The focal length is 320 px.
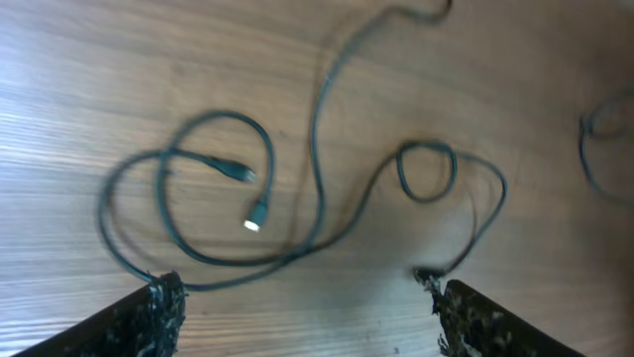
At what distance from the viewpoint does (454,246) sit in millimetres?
432

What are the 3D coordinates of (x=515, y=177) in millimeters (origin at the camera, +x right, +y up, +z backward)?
(294, 4, -475)

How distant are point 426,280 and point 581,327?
1.335 ft

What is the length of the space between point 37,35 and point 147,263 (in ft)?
0.636

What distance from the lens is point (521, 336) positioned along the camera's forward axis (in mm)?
62

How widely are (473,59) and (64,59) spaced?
442mm

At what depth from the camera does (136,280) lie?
0.275m

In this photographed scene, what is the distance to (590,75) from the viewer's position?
21.14 inches

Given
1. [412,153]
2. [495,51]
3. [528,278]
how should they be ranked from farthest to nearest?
1. [528,278]
2. [495,51]
3. [412,153]

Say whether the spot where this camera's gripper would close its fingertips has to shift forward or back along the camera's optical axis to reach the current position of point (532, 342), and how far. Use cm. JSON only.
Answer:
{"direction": "back", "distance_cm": 3.5}

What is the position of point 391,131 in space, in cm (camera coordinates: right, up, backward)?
(8.6, 5.6, -37.6)

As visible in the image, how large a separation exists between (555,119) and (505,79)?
0.133 metres

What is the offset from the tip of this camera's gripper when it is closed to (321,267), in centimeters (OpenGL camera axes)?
(0.5, -6.2, -25.5)

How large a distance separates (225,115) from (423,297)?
1.083 feet

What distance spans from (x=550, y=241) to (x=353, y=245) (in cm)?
37.9

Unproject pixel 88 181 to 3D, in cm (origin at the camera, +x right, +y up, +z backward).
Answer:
(-18.4, -0.2, -25.6)

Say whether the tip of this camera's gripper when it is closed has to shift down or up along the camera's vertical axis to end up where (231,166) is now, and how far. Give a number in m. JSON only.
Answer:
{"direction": "up", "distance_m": 0.046}

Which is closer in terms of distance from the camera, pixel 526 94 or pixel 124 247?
pixel 124 247

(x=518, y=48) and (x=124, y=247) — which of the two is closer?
(x=124, y=247)

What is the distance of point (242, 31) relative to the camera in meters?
0.297

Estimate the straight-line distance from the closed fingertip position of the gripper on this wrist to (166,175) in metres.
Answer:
0.229

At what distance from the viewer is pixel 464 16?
410 mm

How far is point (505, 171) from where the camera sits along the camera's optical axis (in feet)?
1.525

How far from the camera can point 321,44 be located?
0.331 metres

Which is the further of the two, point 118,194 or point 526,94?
point 526,94

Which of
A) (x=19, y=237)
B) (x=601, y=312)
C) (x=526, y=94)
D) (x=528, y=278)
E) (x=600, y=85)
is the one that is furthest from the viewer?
(x=601, y=312)

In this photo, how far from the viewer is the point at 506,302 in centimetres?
48.9
